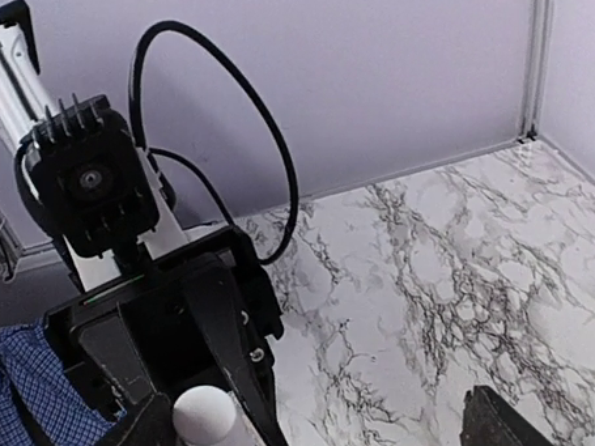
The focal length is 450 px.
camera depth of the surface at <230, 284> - 17.1 cm
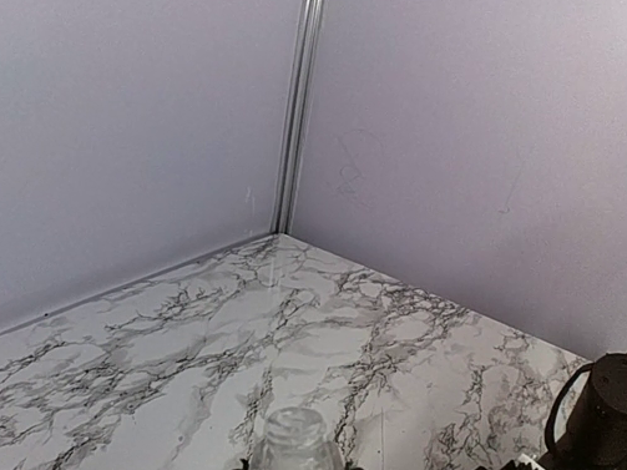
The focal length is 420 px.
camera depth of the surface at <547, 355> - 58.7 cm
